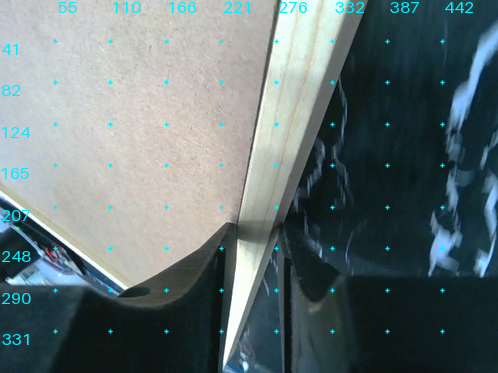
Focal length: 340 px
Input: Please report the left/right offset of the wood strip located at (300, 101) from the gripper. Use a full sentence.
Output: In the left-right direction, the wood strip located at (300, 101) is displaced from the claw by 1.6 centimetres to the right.
